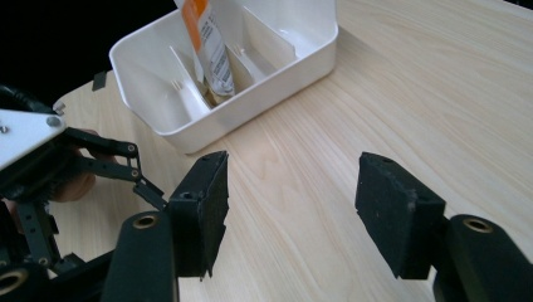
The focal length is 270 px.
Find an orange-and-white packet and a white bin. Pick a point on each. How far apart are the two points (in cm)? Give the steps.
Orange-and-white packet: pixel (211, 62), depth ≈ 28.0 cm
White bin: pixel (278, 39), depth ≈ 30.2 cm
Difference across the image ≈ 7.6 cm
Depth difference = 30.2 − 28.0 = 2.2 cm
Straight-line distance = √(difference across the image² + depth difference²) = √(7.6² + 2.2²) = 7.9 cm
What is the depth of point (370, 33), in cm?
35.9
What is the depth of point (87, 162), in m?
0.218
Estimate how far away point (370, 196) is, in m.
0.092
